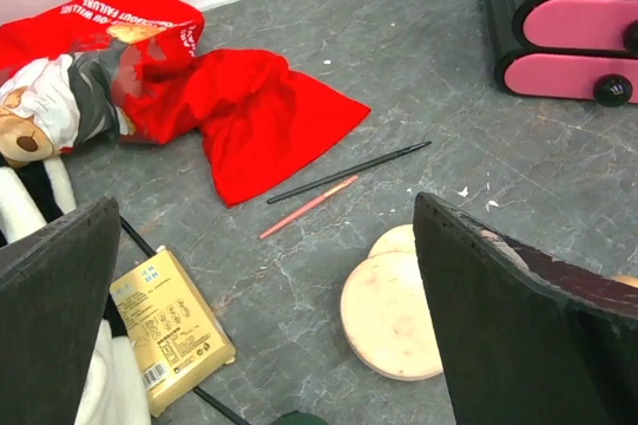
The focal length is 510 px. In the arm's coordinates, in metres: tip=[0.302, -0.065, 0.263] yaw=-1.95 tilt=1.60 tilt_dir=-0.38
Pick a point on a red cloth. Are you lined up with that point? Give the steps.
Red cloth: at (271, 118)
Going straight down, the gripper lands at: (306, 420)
Gap right in the picture ≈ -0.018 m
Gap up in the picture ≈ 0.262 m
Picture right, in the arm's axes = (cos(yaw), sin(yaw)) = (cos(-1.95), sin(-1.95)) = (-0.370, -0.929)
Picture up, in the arm's axes = (-sin(yaw), cos(yaw)) = (0.929, -0.370)
Move = gap right × picture right + gap up × picture up = -0.018 × (-0.370, -0.929) + 0.262 × (0.929, -0.370) = (0.250, -0.080) m
Goal = tip + move = (0.302, -0.065) + (0.250, -0.080) = (0.552, -0.145) m
Length of the move = √(0.250² + (-0.080)²) = 0.262 m
Lined up (within 0.02 m)? 0.262 ≥ 0.02, so no
